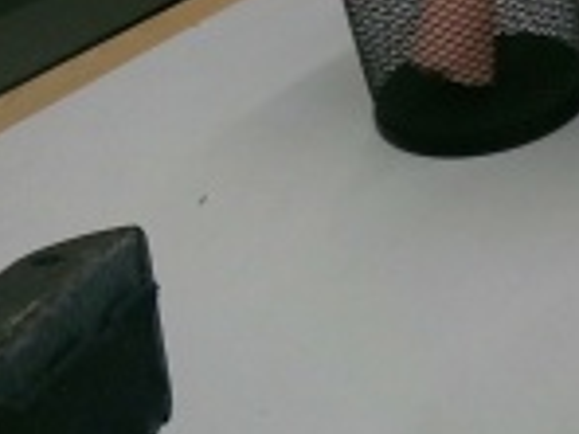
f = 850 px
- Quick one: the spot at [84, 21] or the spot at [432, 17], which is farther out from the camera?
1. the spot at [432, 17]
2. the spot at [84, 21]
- 2
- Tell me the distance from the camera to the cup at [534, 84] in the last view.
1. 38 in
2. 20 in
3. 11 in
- 3
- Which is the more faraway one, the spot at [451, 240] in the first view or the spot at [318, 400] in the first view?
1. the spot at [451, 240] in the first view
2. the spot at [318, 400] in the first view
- 1
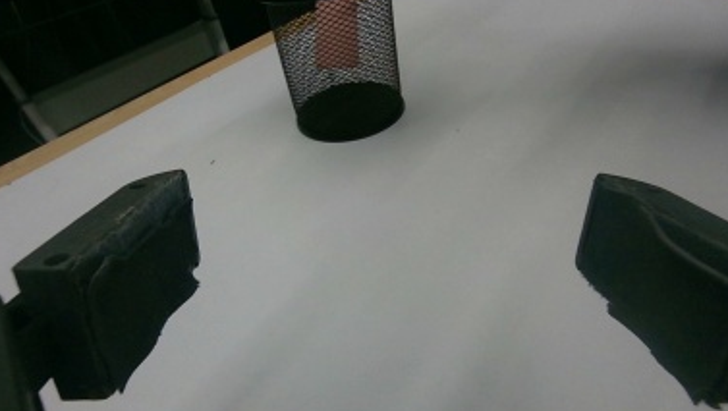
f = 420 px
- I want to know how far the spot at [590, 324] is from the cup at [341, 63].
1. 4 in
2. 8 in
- 2
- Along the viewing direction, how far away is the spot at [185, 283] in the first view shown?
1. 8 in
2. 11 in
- 2
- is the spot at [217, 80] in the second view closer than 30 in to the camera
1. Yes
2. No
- 1
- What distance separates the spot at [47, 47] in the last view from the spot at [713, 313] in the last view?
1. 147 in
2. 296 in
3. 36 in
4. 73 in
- 4
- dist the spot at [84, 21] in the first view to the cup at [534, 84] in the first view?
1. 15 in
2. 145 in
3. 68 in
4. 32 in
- 3
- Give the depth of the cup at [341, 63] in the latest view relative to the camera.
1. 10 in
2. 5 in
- 1
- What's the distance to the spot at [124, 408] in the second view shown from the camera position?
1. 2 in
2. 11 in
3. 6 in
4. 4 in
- 3
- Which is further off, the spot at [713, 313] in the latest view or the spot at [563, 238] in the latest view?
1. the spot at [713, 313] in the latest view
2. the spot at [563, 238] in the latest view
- 2
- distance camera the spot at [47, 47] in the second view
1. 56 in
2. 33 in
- 1
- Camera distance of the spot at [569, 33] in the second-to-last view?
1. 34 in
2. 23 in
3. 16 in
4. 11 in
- 4
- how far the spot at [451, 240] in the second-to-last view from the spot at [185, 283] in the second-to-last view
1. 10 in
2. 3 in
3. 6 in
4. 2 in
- 2
